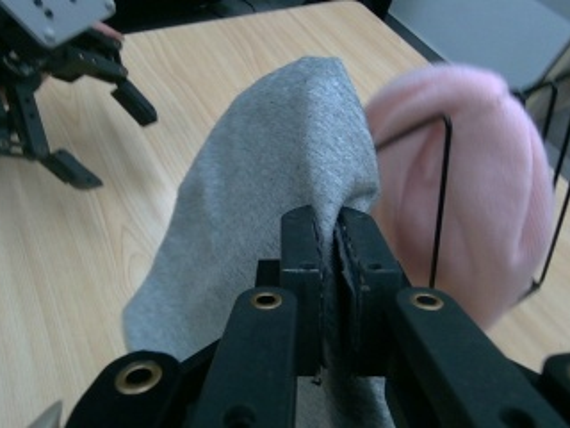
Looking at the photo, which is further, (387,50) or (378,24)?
(378,24)

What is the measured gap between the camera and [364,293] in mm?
74

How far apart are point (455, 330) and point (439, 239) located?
188 millimetres

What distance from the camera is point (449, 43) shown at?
1505mm

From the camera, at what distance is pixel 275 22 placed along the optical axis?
1.848ft

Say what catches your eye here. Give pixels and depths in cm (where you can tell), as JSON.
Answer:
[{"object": "pink cloth", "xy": [485, 168], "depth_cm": 19.8}, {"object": "black wire rack", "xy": [569, 152]}, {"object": "grey cloth", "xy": [271, 205]}]

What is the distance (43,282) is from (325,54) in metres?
0.434

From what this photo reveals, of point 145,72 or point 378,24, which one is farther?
point 378,24

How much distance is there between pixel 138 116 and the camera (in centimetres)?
34.2

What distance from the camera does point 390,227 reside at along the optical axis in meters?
0.266

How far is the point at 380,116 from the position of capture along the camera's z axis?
242 millimetres

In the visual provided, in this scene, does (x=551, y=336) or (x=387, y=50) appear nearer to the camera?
(x=551, y=336)

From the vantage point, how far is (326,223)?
96 mm

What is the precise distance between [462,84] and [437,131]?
0.089ft

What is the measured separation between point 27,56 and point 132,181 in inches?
5.48

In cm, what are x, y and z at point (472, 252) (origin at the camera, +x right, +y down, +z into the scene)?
(10.8, 2.2, 21.9)

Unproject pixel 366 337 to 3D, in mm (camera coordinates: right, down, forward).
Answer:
(16, 24, 75)

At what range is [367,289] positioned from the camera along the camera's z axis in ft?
0.242
